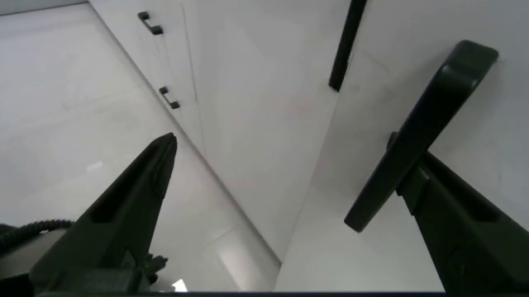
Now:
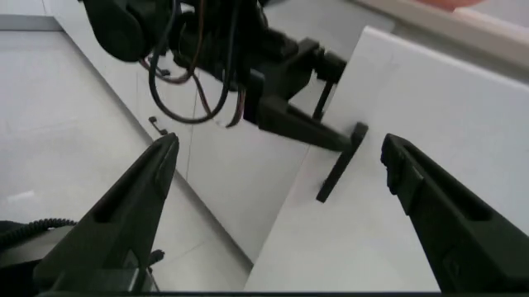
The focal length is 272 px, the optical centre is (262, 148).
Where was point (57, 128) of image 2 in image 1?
[83, 107]
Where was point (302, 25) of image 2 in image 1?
out of view
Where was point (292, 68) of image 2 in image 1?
out of view
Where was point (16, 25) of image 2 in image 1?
[46, 1]
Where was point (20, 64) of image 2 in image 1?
[52, 43]
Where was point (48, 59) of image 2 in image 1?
[77, 34]
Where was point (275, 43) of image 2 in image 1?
out of view
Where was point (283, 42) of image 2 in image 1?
out of view
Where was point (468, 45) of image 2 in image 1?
out of view
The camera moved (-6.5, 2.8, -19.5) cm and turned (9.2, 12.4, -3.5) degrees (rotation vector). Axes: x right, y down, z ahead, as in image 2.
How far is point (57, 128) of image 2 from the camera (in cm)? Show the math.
Same point in image 1: (83, 107)
Lens distortion: small
With the camera's turn undone = (83, 107) rotated by (-9.2, -12.4, 3.5) degrees = (-11, 133)
Parallax in x = -11 - 57 = -68 px
Pixels from centre = -11 - 262 = -273 px
Depth = (focal length * move right - pixels from centre * move ahead) / parallax = (272 * (-6.5) - (-273) * (-19.5)) / (-68) = (-1768 - 5323.5) / (-68) = -7091.5 / (-68) = 104.3 cm
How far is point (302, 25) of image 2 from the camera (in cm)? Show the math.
Same point in image 1: out of view, so can't triangulate
Depth by eye: about 39.7 cm
